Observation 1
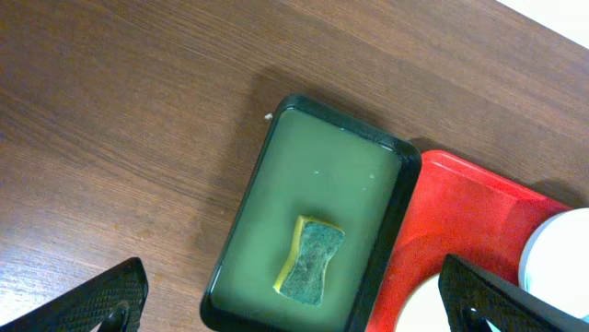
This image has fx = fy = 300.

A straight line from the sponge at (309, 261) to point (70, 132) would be three hundred three millimetres long.
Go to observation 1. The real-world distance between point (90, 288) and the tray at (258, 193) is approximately two hundred eighty-eight millimetres.
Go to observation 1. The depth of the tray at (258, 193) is three hundred fifty-nine millimetres.
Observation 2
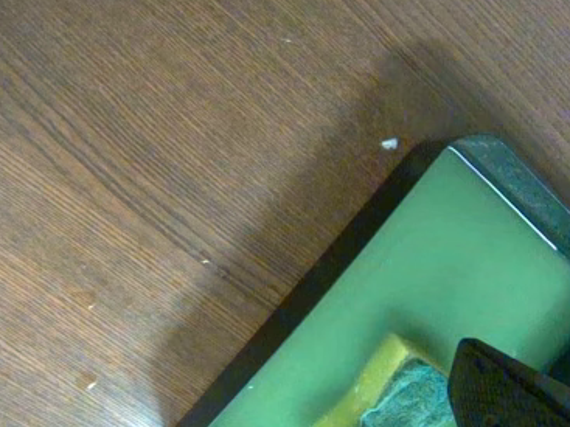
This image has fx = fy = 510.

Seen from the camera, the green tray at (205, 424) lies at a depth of two hundred eighty-six millimetres.
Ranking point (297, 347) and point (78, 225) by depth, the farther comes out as point (297, 347).
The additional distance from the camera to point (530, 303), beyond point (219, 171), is sixty-nine millimetres.
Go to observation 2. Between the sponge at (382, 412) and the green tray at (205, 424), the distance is one hundred four millimetres.
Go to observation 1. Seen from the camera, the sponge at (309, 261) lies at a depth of three hundred forty-three millimetres.
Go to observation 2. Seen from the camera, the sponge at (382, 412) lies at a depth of three hundred twelve millimetres.
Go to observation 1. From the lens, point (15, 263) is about three hundred thirteen millimetres away.
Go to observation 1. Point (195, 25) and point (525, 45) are four hundred seventy-one millimetres apart.
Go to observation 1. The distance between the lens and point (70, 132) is three hundred twenty-seven millimetres.
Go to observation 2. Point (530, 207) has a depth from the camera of three hundred nineteen millimetres.
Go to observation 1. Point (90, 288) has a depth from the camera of seventy-one millimetres.
